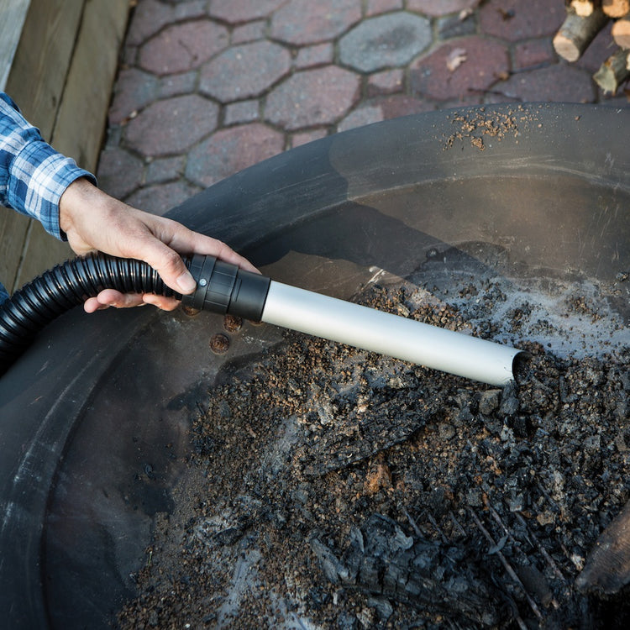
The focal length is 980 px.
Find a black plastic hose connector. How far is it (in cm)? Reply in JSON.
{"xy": [226, 289], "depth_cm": 105.2}
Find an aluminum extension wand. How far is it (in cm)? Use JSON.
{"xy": [346, 322], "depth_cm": 106.3}
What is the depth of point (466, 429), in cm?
105.3
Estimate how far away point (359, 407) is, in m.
1.089
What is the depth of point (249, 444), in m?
1.087
